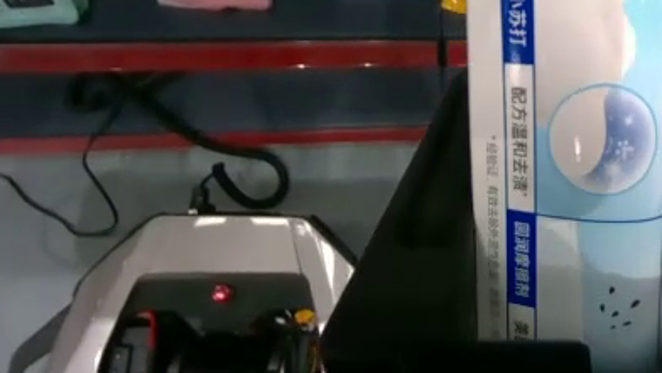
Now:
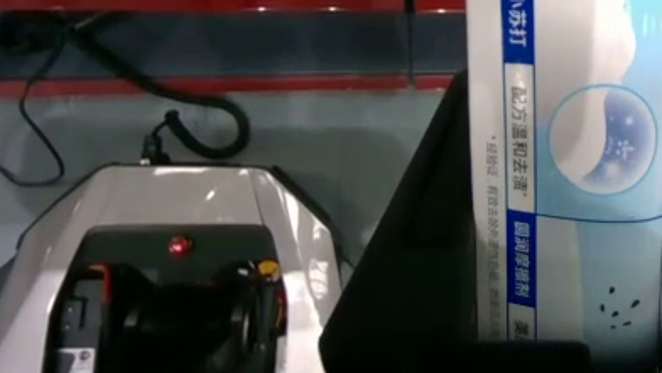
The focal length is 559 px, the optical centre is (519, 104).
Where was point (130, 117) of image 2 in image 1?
[181, 169]
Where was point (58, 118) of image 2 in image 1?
[115, 172]
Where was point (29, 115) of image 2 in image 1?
[90, 169]
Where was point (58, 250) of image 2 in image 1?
[109, 298]
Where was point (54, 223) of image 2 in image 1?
[108, 272]
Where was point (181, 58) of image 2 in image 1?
[229, 113]
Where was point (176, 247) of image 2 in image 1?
[219, 295]
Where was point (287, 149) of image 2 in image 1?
[325, 199]
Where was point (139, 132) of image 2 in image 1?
[188, 184]
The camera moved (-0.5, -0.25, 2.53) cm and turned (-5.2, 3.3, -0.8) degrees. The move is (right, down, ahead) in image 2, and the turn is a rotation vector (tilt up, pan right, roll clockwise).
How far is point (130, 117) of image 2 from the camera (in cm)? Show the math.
Same point in image 1: (181, 169)
Lens distortion: small
Corrected for the turn = (181, 169) rotated by (5.2, -3.3, 0.8) degrees = (137, 114)
Shift in x = 137 − 130 = 7 px, too small to triangulate
Depth by eye ≈ 106.3 cm
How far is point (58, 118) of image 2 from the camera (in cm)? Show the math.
Same point in image 1: (115, 172)
Lens distortion: small
Corrected for the turn = (115, 172) rotated by (5.2, -3.3, 0.8) degrees = (66, 117)
Shift in x = 66 − 58 = 8 px, too small to triangulate
Depth by eye ≈ 104.4 cm
